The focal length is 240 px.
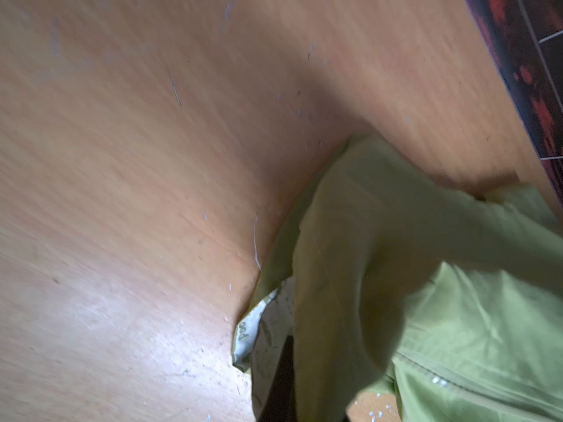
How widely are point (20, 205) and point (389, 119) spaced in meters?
0.354

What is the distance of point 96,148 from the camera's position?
197mm

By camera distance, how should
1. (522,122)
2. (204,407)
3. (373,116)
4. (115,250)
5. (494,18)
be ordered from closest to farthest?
(115,250)
(204,407)
(373,116)
(494,18)
(522,122)

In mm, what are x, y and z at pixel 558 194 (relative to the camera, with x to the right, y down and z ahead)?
(604, -34, 465)

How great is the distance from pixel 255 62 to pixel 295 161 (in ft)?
0.314

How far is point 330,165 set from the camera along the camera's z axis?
0.255m

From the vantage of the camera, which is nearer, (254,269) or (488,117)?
(254,269)

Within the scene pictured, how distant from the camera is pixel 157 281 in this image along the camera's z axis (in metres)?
0.212

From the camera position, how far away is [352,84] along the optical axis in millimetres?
271

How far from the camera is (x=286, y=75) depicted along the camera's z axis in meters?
0.245

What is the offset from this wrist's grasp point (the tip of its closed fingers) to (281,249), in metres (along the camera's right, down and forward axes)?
(-0.006, -0.016, 0.147)

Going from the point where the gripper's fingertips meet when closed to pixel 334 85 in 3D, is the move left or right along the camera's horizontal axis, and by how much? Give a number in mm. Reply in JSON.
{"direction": "right", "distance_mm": 53}

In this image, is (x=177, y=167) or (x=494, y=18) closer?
(x=177, y=167)

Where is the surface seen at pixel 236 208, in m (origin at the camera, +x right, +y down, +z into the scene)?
(-0.042, -0.002, 0.231)

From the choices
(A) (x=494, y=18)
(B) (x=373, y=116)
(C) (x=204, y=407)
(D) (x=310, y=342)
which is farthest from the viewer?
(A) (x=494, y=18)

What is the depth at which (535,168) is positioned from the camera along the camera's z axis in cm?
40.8

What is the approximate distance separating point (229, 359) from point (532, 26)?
57.8cm

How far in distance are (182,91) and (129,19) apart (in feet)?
0.191

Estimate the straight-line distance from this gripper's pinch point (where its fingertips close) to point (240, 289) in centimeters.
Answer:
15.1

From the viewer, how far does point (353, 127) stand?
27.3cm

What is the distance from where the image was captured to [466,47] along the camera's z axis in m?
0.334

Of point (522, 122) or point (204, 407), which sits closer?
point (204, 407)

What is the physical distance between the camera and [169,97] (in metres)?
0.211

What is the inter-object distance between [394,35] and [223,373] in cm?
40.9

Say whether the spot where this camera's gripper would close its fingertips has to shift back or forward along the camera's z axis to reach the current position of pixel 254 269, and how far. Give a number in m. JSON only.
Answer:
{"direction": "forward", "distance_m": 0.146}

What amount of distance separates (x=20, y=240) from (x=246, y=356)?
0.196 m

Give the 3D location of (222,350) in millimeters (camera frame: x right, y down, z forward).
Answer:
(-55, 126, 232)
